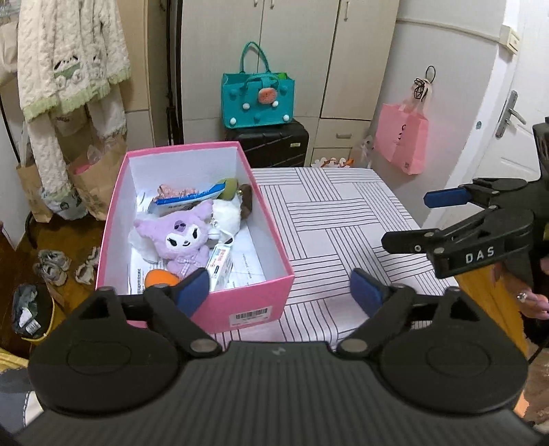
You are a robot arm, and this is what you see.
Q1. So which is further, the pink box located at <240, 302> or the pink paper bag located at <400, 141>?
A1. pink paper bag

Q2. Quick one: depth of the white plush located at <226, 216> (centimetres)? Digits only.
A2. 36.2

Q3. What depth does the camera see the purple plush toy located at <183, 237> at (centimetres)? Digits only.
A3. 30.8

